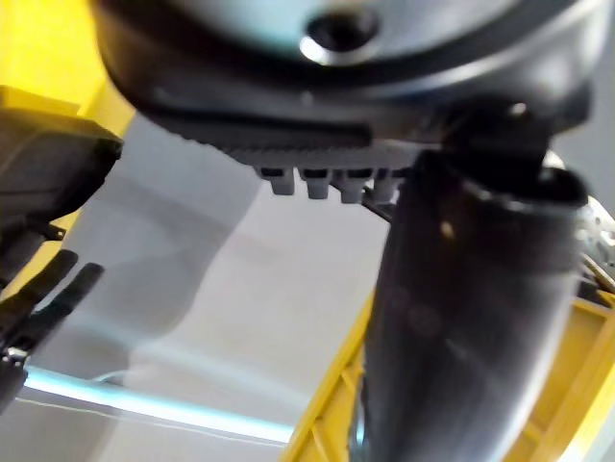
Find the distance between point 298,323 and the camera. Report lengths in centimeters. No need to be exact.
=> Roughly 87 centimeters.
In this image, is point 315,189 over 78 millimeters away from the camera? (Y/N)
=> Y
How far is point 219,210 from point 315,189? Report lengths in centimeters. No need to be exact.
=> My estimate is 69 centimeters.
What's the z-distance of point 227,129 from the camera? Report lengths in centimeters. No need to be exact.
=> 5 centimeters.
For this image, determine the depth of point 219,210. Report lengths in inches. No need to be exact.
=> It's 31 inches away.
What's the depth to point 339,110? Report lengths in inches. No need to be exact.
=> Point 339,110 sits about 2 inches away.
